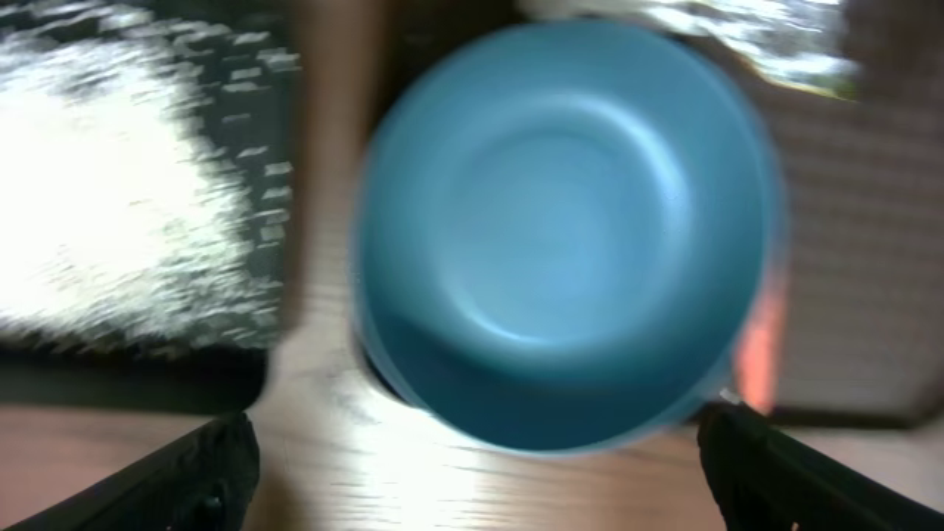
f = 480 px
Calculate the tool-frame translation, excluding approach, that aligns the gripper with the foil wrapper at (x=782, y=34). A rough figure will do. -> right 6 inches; up 3 inches
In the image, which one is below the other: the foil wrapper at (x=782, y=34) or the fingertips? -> the fingertips
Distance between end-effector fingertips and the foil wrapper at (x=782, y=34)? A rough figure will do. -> 10 inches
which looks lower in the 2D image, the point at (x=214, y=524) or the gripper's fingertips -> the point at (x=214, y=524)
